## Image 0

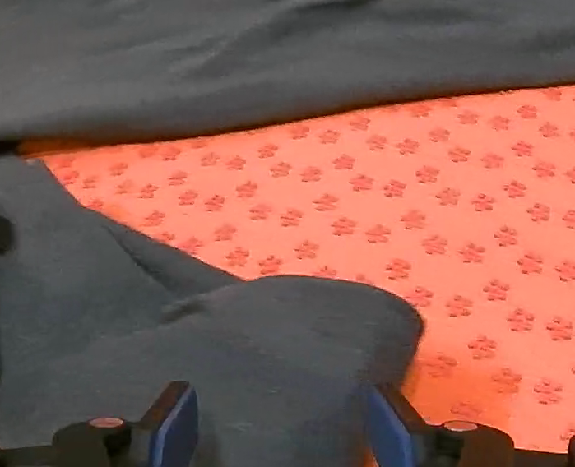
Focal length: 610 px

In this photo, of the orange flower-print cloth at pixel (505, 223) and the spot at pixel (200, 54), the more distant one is the spot at pixel (200, 54).
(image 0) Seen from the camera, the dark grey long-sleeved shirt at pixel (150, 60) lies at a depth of 41.3 cm.
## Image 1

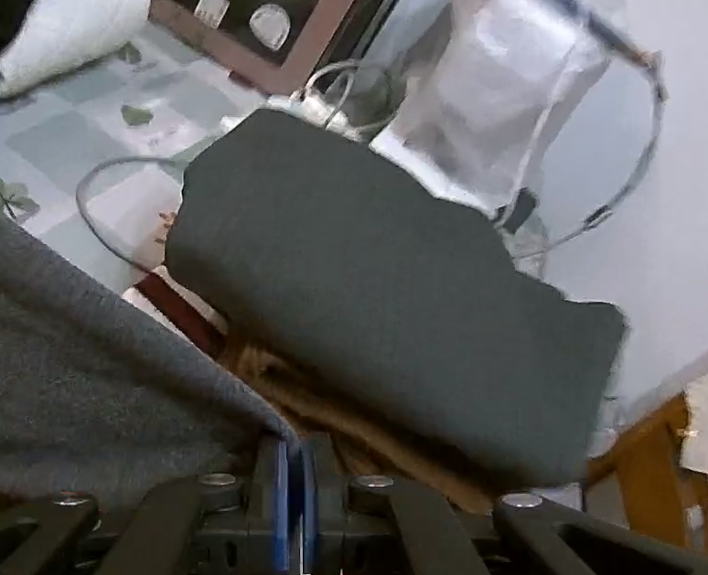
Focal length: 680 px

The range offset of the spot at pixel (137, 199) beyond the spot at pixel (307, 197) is 15.8 cm.
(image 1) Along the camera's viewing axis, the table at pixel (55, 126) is 55.4 cm out.
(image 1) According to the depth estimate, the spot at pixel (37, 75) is 54.4 cm from the camera.
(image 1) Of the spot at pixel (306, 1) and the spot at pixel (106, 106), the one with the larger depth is the spot at pixel (306, 1).
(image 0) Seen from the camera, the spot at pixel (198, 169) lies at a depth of 34.9 cm.
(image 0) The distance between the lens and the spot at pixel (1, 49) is 44.9 cm.
